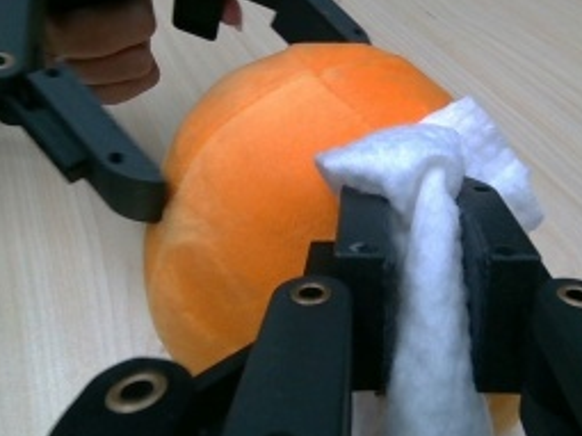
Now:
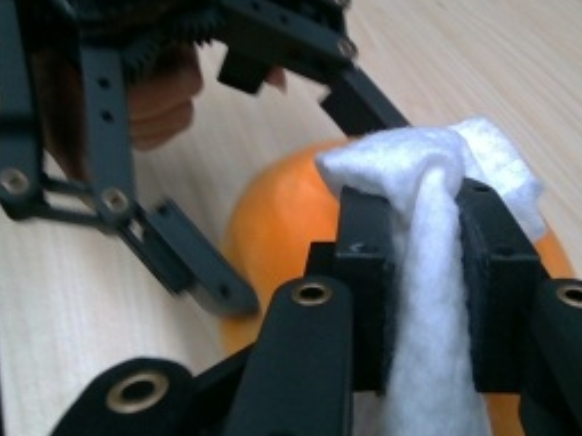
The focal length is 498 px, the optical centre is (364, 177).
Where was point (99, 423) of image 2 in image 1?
on the gripper
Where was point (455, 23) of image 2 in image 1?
[445, 31]
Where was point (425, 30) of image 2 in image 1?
[415, 41]
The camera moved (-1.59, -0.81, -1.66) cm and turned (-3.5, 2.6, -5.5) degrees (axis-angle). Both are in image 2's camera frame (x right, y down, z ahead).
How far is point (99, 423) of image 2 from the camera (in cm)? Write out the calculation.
Same point in image 1: it moves with the camera, so can't triangulate
Estimated depth ≈ 5.2 cm
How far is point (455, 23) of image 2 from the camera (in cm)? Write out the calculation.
Same point in image 1: (445, 31)
Lens distortion: small
Without the rotation = (445, 31) rotated by (3.5, -2.6, 5.5) degrees = (439, 6)
Shift in y = 6 - 23 = -17 px
Pixels from centre = 6 - 177 = -171 px
Depth = (focal length · move down - pixels from centre · move ahead) / shift = (498 · (-0.81) - (-171) · (-1.66)) / (-17) = (-403.38 - 283.86) / (-17) = -687.24 / (-17) = 40.4 cm
